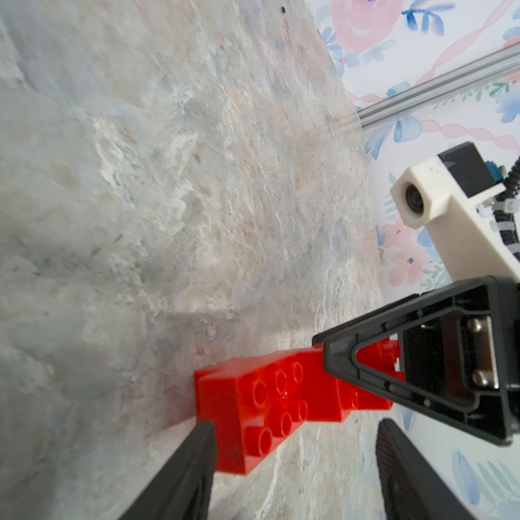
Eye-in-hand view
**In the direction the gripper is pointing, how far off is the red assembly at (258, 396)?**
17 millimeters

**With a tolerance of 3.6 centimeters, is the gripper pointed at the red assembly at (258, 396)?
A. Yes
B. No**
A

